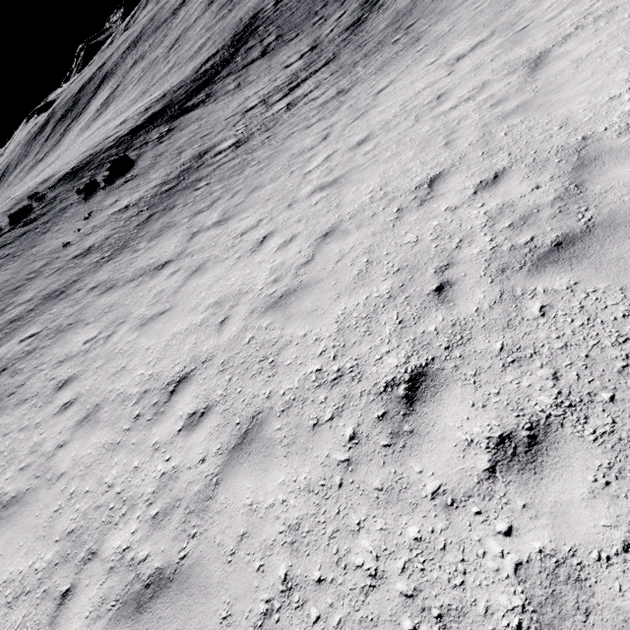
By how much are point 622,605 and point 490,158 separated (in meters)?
5.82

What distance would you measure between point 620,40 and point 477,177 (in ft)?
12.7

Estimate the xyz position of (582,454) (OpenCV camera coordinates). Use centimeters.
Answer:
(202, 105, 238)

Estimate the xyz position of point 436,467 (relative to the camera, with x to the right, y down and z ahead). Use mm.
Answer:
(1073, 1342, 2779)

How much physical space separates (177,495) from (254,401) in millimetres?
1447

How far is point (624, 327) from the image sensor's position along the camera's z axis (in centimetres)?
279

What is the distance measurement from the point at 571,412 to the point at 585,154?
13.0 ft

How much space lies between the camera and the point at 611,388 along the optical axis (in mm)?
2551

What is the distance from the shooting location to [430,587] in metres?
2.29

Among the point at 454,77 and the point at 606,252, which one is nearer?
the point at 606,252

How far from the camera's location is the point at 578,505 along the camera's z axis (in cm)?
221

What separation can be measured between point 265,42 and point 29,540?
3213 centimetres

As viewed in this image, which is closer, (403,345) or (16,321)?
(403,345)

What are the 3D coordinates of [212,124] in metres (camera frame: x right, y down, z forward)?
(-6.73, -12.46, 20.61)

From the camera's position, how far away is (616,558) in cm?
198

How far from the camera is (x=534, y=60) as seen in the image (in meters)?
7.00

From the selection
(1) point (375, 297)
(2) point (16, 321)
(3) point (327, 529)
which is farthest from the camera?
(2) point (16, 321)

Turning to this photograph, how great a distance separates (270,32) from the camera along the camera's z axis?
25.5m

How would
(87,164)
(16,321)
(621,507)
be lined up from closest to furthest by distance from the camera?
(621,507) < (16,321) < (87,164)

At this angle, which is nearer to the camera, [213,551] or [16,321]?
[213,551]

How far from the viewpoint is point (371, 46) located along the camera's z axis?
15305 millimetres

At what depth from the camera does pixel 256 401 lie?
14.3 ft

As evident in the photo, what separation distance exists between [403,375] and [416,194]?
3.85 m
